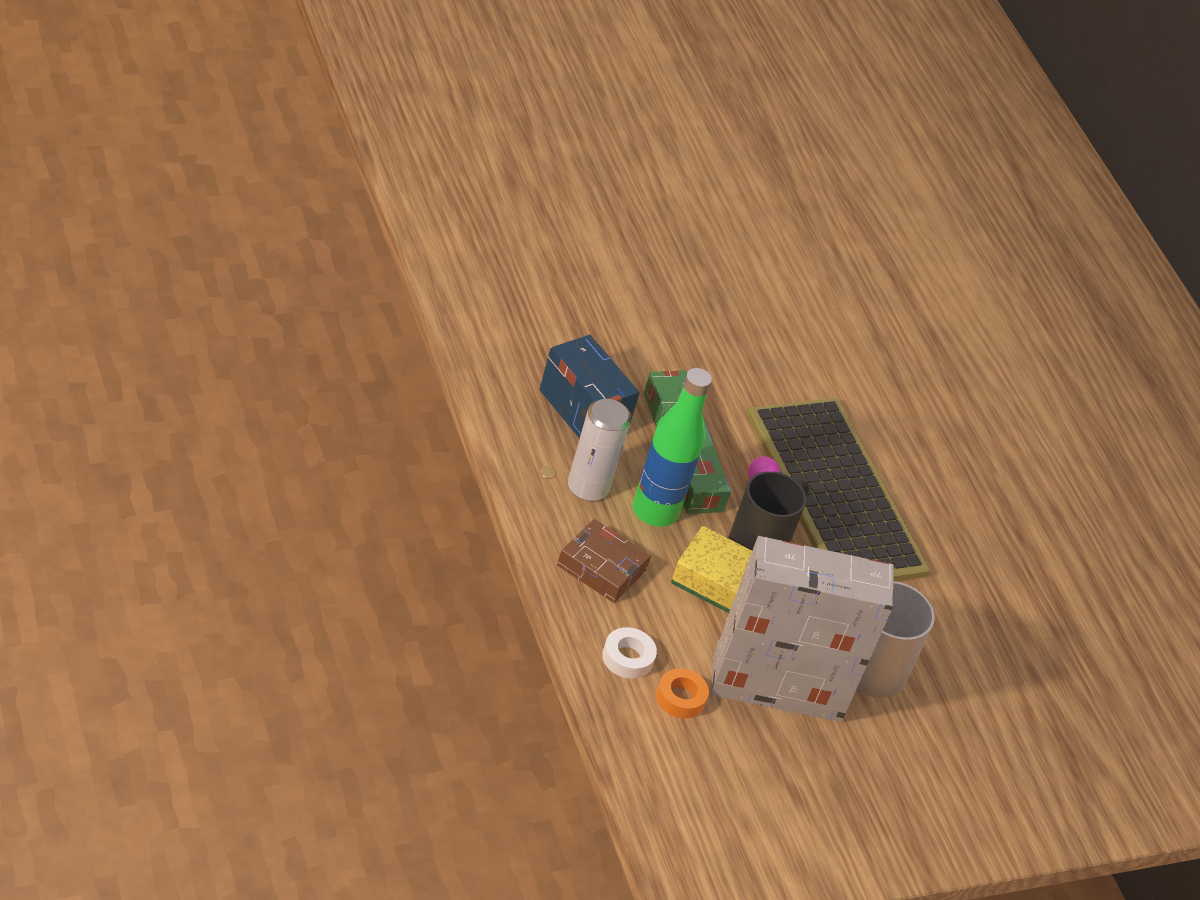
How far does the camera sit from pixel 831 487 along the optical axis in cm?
316.4

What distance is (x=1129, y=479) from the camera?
331.3 cm

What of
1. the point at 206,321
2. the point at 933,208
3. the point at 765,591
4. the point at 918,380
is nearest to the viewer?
the point at 765,591

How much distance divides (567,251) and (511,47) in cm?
43.9

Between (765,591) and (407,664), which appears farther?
(407,664)

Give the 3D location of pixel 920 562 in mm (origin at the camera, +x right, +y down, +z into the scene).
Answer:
(396, 139, 3105)

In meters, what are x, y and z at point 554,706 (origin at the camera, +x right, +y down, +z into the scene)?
(-0.072, 0.404, 3.955)

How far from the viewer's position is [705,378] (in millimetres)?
2938

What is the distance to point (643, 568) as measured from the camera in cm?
300.7

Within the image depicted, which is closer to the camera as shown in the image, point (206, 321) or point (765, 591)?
point (765, 591)

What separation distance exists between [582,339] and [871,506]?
42.0 cm

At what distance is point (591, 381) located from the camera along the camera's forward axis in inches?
122.79

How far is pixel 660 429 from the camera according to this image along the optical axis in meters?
2.990

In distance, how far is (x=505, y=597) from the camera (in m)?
4.090

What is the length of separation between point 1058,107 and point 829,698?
133.7cm

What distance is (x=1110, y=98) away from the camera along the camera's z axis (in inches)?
147.78

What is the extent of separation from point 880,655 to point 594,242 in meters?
0.802
